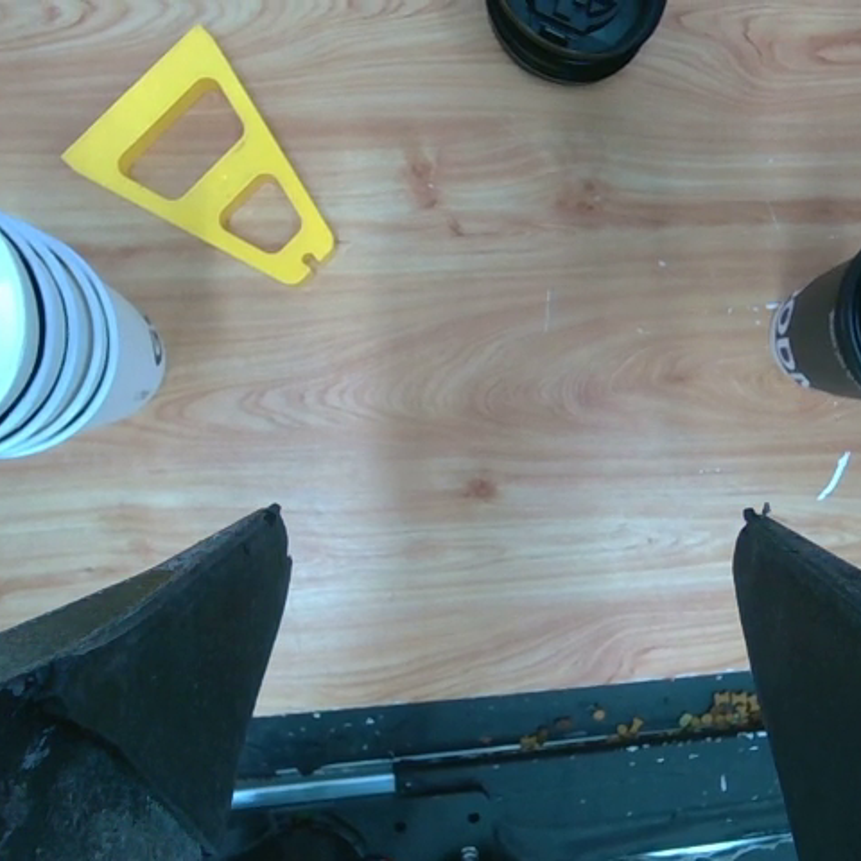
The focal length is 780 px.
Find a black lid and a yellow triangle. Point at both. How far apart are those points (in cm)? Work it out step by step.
Black lid: pixel (569, 40), depth ≈ 38.6 cm
Yellow triangle: pixel (183, 76), depth ≈ 38.4 cm
Offset across the image ≈ 19.4 cm
Depth offset = 38.6 - 38.4 = 0.2 cm
Distance = sqrt(offset across the image^2 + depth offset^2) = sqrt(19.4^2 + 0.2^2) = 19.4 cm
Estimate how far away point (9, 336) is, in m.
0.321
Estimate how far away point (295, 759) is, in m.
0.433
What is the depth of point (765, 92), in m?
0.444
